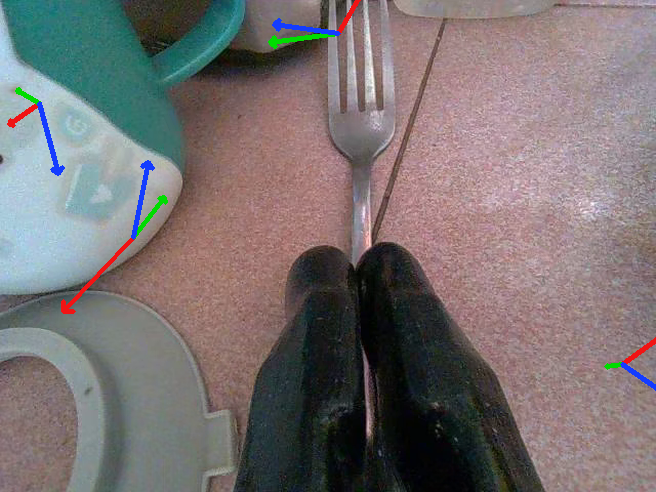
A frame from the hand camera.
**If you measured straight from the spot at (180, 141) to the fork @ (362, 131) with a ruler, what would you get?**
2.3 inches

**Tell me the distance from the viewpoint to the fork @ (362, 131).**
5.4 inches

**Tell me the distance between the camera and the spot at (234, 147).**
5.6 inches

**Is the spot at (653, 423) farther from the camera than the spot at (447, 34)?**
nope

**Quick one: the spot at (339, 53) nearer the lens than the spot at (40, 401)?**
nope

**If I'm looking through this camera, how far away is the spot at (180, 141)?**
4.5 inches

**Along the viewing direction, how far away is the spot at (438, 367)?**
2.4 inches

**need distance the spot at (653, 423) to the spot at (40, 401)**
5.5 inches

